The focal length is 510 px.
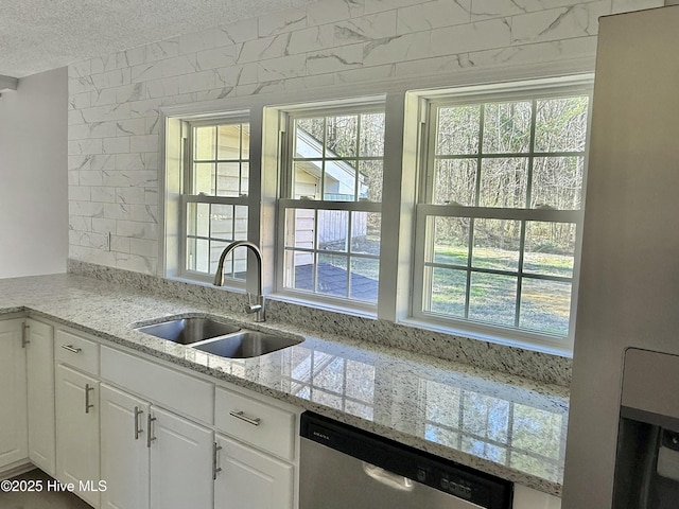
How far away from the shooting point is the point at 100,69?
3318 mm

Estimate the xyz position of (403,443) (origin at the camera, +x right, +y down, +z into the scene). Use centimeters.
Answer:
(17, 50, 132)

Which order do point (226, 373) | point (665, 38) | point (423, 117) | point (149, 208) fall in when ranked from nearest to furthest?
1. point (665, 38)
2. point (226, 373)
3. point (423, 117)
4. point (149, 208)

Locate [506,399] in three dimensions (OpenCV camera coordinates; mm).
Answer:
(518, 449, 1567)

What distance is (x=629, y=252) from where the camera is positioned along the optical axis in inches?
28.0

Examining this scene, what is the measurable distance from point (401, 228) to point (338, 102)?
0.67 meters

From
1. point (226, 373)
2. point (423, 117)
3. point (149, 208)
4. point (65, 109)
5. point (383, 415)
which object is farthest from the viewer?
point (65, 109)

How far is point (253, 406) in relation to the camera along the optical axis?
1681 millimetres

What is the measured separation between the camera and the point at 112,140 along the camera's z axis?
3281 mm

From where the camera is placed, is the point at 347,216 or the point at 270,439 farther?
the point at 347,216

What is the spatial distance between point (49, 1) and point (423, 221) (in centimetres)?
205

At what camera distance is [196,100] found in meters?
2.79

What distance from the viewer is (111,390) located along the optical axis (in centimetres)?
221

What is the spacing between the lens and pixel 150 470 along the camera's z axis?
2068mm

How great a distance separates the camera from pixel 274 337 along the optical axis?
230 centimetres

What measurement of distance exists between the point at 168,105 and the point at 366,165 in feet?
4.43

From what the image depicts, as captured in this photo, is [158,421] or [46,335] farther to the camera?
[46,335]

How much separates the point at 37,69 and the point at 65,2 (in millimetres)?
1643

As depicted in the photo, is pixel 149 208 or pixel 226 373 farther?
pixel 149 208

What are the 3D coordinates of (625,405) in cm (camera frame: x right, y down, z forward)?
(42, 22, 74)

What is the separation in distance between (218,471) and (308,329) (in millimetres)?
764

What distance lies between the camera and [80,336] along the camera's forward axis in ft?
7.70

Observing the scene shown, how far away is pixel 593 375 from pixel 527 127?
1323 mm
